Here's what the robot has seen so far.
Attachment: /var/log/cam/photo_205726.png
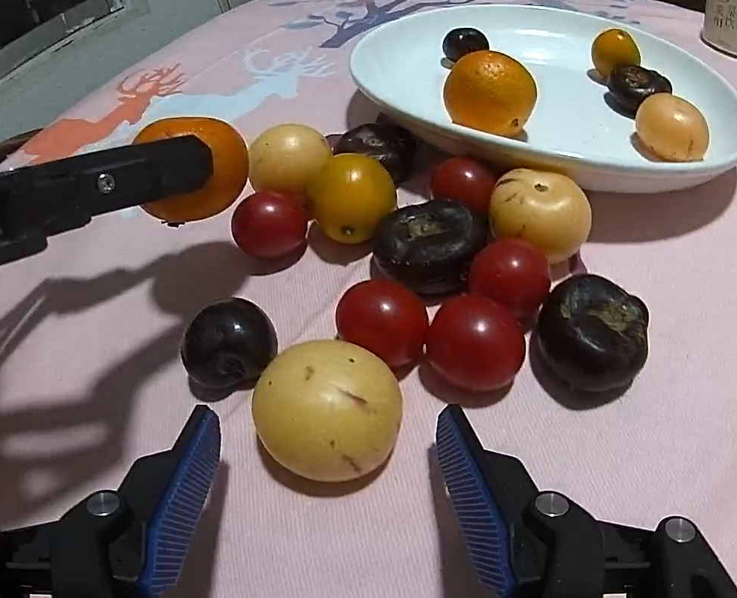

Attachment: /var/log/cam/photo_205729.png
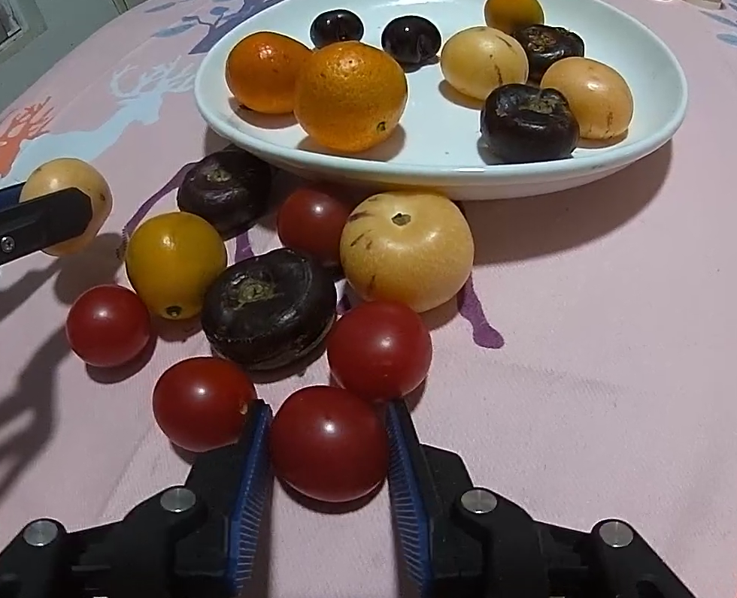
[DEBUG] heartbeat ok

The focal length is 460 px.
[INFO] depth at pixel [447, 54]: 7.8 inches
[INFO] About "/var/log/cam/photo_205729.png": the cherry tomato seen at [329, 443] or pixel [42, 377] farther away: pixel [42, 377]
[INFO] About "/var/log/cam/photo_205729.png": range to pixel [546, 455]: 4.7 inches
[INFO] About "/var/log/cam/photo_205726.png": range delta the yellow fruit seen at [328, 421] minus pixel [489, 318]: -0.8 inches
